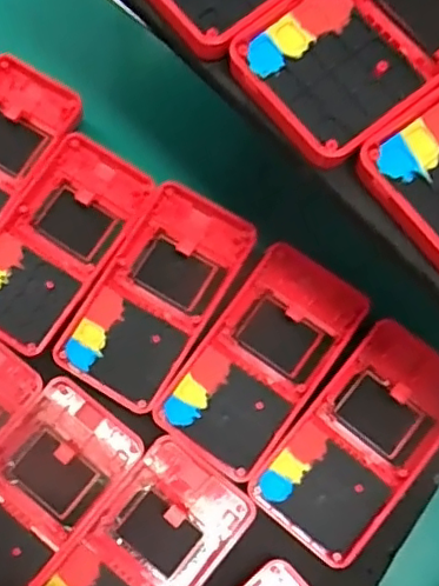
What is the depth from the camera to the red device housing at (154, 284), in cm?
36.6
